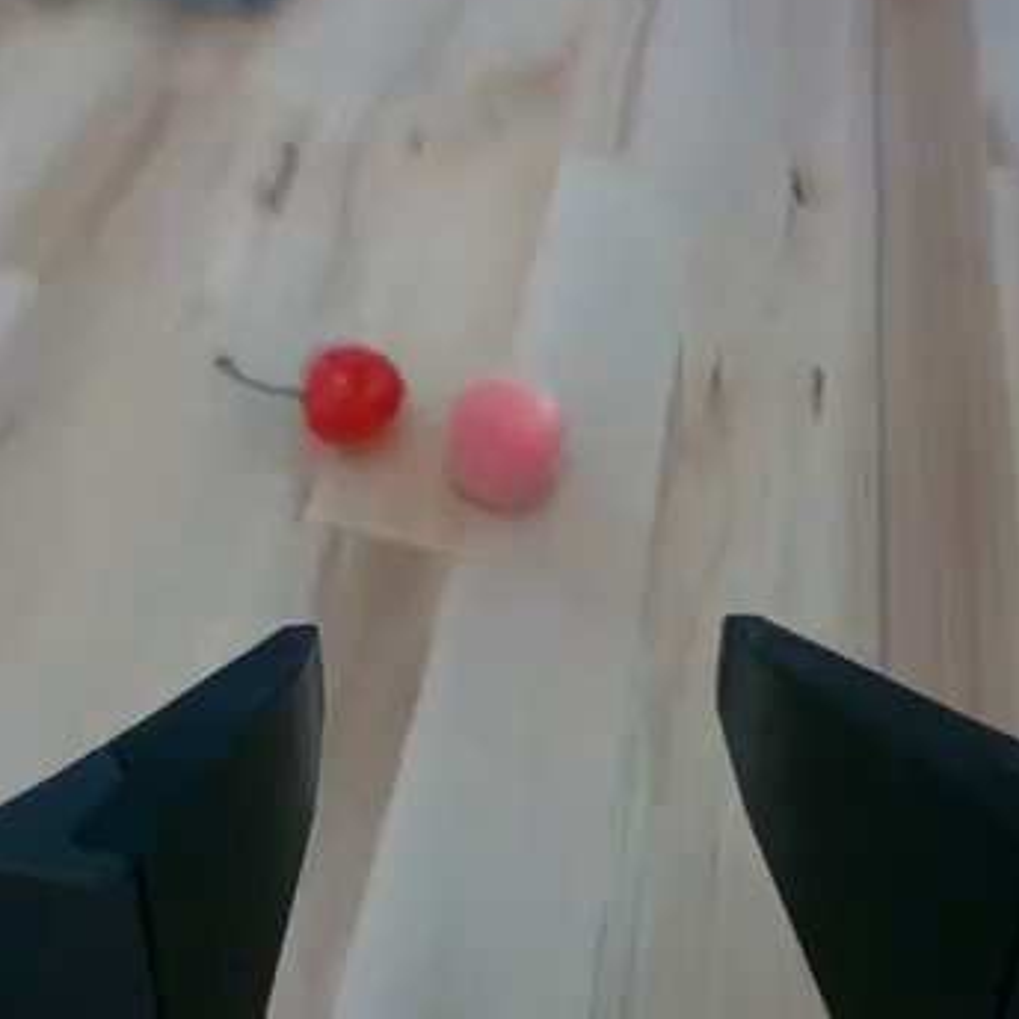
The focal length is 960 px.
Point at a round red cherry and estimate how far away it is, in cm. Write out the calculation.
Pixel: (348, 395)
Opposite edges: (303, 395), (404, 395)
Size in pixels = 404 − 303 = 101 px
Actual size ≈ 2.4 cm
Distance from the camera = focal length × actual size ÷ size in pixels = 960 × 2.4 ÷ 101 = 22.8 cm
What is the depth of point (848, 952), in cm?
7.9
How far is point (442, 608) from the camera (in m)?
0.218
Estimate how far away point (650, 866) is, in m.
0.190
